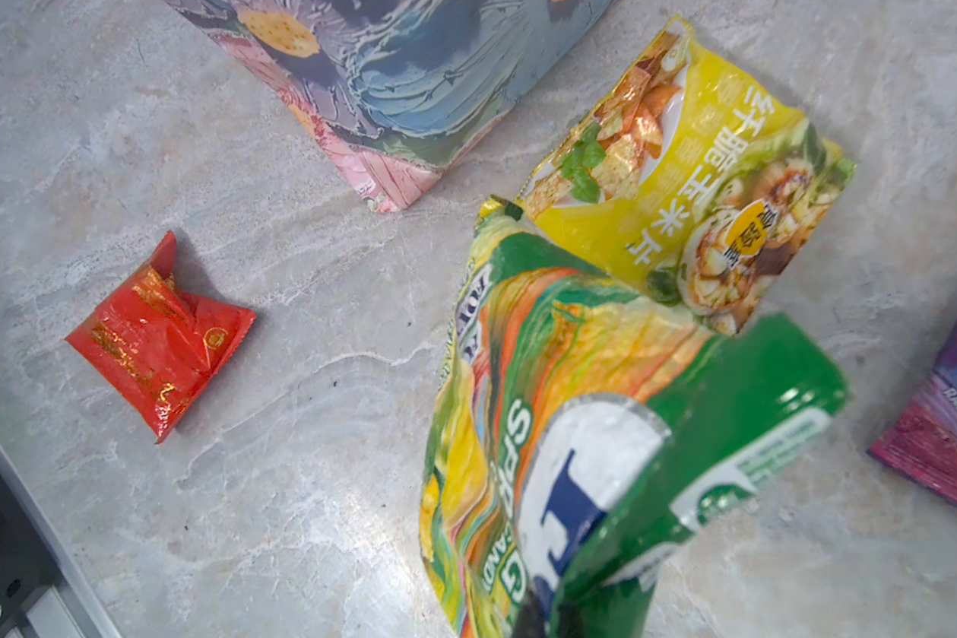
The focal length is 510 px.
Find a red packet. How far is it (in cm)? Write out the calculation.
Pixel: (156, 338)
Opposite edges: (116, 290), (210, 380)
Span in pixels = sqrt((210 - 116)^2 + (380 - 290)^2) = 130 px
Actual span: about 7.4 cm
Depth = focal length * actual span / span in pixels = 510 * 7.4 / 130 = 29.0 cm
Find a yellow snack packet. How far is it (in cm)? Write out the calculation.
Pixel: (693, 179)
Opposite edges: (593, 110), (788, 262)
Span in pixels = sqrt((788 - 593)^2 + (262 - 110)^2) = 247 px
Actual span: about 12.7 cm
Depth = focal length * actual span / span in pixels = 510 * 12.7 / 247 = 26.2 cm
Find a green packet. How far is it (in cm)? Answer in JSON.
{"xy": [617, 420], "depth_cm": 8.7}
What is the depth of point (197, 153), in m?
0.338
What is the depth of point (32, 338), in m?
0.331
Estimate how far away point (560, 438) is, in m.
0.093
